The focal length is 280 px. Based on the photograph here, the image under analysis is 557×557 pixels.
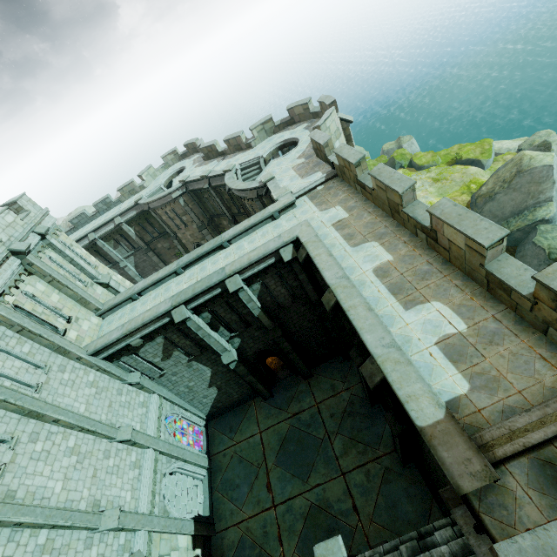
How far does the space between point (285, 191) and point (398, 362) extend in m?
12.0

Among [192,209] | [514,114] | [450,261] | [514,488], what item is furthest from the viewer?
[514,114]

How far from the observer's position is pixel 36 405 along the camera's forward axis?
11.1m

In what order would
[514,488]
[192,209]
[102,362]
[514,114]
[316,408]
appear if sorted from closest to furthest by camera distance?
[514,488], [102,362], [316,408], [192,209], [514,114]

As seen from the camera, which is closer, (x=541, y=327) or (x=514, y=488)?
(x=514, y=488)

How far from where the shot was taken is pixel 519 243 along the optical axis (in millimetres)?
20219

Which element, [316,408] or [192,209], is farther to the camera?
[192,209]

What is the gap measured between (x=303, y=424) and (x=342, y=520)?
16.4 ft

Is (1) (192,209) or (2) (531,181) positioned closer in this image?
(2) (531,181)

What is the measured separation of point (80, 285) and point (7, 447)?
938 centimetres

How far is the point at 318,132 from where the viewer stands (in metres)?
16.9

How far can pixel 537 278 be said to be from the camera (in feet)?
19.9

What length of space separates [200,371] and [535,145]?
3082 centimetres

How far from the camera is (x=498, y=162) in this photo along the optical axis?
25.6m

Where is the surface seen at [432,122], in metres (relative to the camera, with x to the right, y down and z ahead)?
(31.06, -31.59, 56.31)

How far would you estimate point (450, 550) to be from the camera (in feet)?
19.3

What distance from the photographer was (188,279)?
1595 cm

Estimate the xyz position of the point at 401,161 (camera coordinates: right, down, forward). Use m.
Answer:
(13.09, -12.45, 29.61)

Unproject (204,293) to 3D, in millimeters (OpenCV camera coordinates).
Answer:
(-3724, 771, 14102)

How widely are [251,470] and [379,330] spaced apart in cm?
1447

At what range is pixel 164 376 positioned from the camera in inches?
687

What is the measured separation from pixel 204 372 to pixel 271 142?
64.3 feet

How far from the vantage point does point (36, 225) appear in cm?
1593
